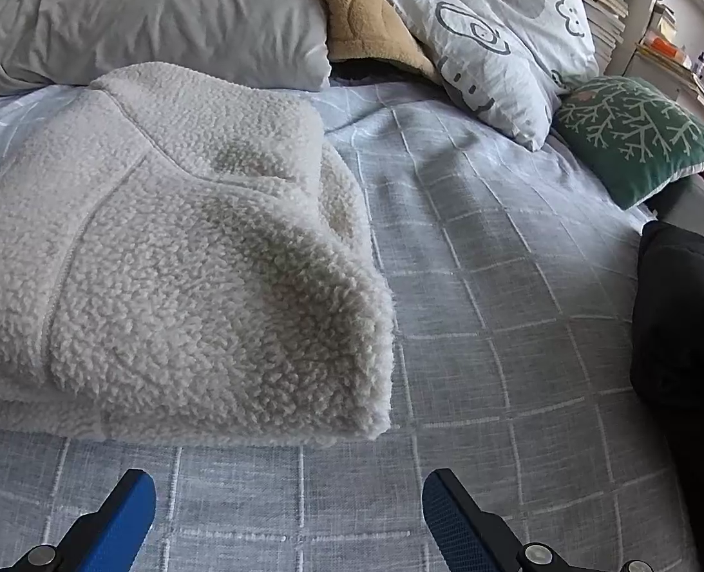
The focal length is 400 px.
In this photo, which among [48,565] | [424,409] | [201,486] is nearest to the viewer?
[48,565]

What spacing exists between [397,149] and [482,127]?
7.51 inches

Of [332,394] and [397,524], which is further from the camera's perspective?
[397,524]

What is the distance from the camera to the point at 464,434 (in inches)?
8.99

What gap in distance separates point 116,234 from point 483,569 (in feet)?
0.655

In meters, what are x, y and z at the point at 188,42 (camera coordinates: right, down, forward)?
(-0.212, -0.370, 0.465)

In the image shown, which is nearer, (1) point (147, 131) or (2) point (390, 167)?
(1) point (147, 131)

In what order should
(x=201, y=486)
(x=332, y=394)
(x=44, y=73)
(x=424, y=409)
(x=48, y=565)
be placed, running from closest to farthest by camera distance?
(x=48, y=565), (x=332, y=394), (x=201, y=486), (x=424, y=409), (x=44, y=73)

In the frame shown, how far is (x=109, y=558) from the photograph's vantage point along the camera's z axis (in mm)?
59

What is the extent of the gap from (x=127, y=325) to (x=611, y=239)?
499mm

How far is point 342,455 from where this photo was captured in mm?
207

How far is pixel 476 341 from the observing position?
28.3 centimetres

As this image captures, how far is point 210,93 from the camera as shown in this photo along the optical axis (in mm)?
310

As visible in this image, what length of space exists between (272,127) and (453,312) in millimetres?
200

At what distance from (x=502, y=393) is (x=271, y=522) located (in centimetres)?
17.1

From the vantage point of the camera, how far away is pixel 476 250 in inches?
14.04

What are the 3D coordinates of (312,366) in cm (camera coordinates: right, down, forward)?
(-1.5, 3.1, 15.0)

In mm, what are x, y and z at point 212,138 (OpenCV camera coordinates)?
(-97, -114, 269)

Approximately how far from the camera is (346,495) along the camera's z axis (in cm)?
19.1

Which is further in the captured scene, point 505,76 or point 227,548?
point 505,76

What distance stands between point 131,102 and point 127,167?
4.37 inches

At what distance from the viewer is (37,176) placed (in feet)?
0.623

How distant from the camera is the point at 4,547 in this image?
0.115 metres
